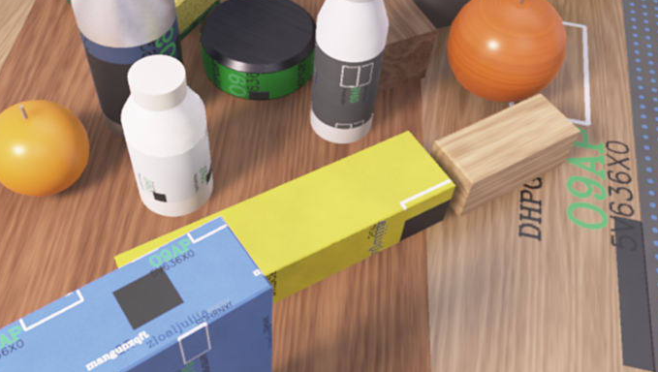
distance the block seen at 504,151 to the can seen at 258,46 (inches): 7.1
the can seen at 258,46 depth (from camera) (inches): 18.9
farther item, the block seen at 504,151 vs the bottle seen at 167,138: block
nearer to lens (point 432,358 / point 321,111): point 432,358
point 449,13 range from camera (inches): 21.5
point 594,291 distance from viewpoint (inches): 16.6
range point 356,348 to point 321,111 (inches): 6.3
